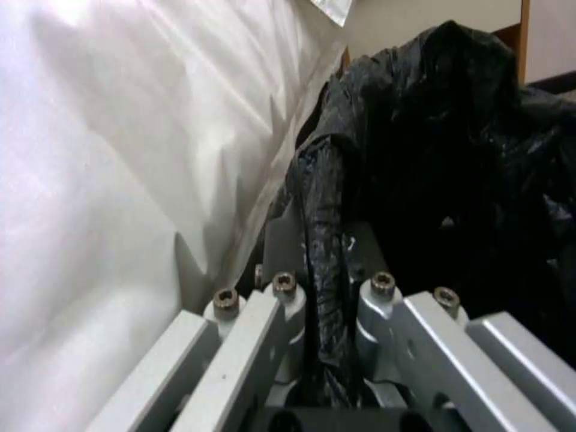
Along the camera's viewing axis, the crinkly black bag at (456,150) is 0.18 m out.
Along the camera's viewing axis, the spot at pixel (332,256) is 0.11 m out.
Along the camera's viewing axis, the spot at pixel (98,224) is 0.11 m out.
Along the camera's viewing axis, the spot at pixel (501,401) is 0.06 m out.
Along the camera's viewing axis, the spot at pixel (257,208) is 0.28 m out.
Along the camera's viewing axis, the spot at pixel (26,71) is 0.10 m out.
